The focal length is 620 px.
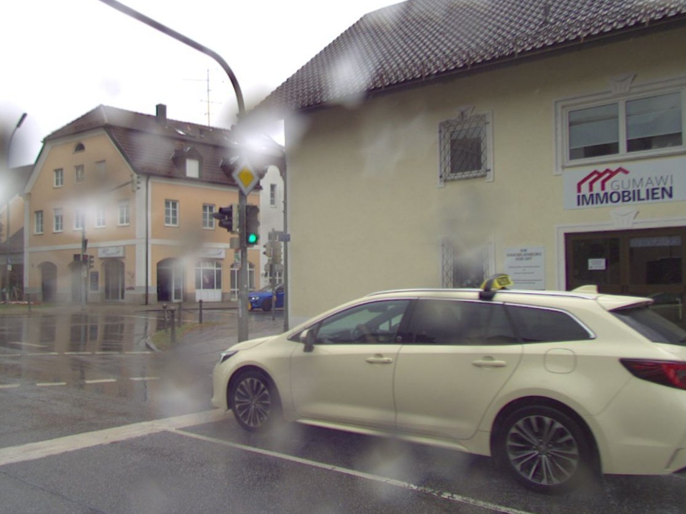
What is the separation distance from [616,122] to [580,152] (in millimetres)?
1825

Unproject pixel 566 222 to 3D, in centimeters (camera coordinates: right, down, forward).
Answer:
(459, -71, 1396)

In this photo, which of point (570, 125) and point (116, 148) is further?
point (116, 148)

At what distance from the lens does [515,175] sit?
574 inches

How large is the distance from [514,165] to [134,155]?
29.1 metres

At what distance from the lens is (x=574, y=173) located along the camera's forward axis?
13928 mm

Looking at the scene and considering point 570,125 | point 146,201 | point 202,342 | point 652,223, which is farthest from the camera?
point 146,201

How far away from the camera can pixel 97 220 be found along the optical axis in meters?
38.8

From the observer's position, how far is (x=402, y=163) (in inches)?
633

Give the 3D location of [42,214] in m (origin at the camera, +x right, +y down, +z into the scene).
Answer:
(-21.39, -3.01, 41.25)

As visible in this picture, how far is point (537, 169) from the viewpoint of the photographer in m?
14.3

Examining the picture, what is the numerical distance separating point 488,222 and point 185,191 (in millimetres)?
27876

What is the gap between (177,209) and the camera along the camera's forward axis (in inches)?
1520

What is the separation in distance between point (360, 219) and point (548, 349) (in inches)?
474

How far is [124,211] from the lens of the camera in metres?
37.4

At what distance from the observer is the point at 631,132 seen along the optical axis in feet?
44.5

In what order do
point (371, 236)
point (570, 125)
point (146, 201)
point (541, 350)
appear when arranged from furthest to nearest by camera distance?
point (146, 201), point (371, 236), point (570, 125), point (541, 350)

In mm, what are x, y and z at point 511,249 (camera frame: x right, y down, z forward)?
(3652, -157, 14562)

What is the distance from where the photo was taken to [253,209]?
143 feet

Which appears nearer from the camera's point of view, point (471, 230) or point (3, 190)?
point (471, 230)

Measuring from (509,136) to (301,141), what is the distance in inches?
230

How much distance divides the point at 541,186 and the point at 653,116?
233cm

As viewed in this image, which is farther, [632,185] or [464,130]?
[464,130]
